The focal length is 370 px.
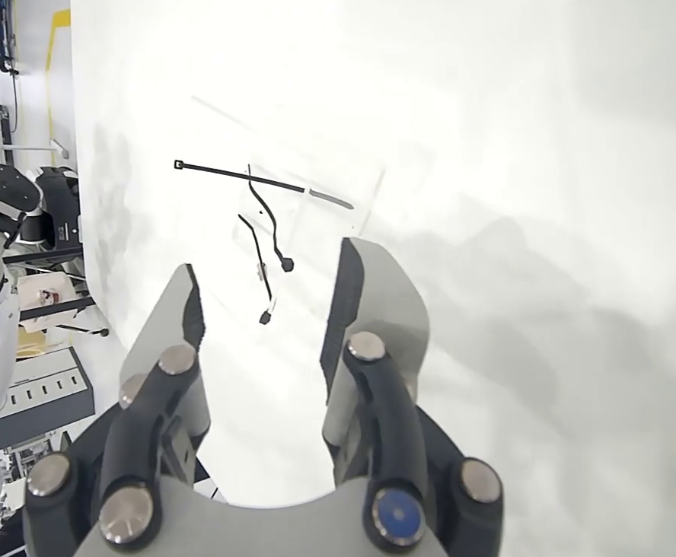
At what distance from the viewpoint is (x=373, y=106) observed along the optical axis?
0.152 m

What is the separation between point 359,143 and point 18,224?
0.339 meters

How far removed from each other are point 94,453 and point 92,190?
18.37 inches

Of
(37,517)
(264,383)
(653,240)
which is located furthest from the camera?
(264,383)

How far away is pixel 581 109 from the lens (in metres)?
0.110

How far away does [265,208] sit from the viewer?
0.211 meters

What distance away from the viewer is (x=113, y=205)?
379 millimetres

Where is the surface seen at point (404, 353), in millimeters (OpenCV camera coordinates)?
(15, 18, 91)

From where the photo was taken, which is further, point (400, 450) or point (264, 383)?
point (264, 383)

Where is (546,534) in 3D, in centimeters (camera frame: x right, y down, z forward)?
(7.6, 9.3, 14.7)

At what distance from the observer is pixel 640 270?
0.112 m

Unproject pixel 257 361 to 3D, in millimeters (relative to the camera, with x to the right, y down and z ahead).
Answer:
(-57, 59, 253)

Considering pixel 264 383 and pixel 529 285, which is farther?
pixel 264 383

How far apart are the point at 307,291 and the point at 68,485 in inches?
5.87

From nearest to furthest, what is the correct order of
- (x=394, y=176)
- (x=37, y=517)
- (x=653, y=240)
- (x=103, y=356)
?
(x=37, y=517), (x=653, y=240), (x=394, y=176), (x=103, y=356)

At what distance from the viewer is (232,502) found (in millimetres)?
323

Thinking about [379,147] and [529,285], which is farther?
[379,147]

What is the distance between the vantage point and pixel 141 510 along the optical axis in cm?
5.4

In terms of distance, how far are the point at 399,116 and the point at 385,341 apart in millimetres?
97

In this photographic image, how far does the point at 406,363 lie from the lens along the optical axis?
0.296 ft

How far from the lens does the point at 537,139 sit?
119mm

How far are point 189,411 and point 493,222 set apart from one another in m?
0.113

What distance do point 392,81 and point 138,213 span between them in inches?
11.64
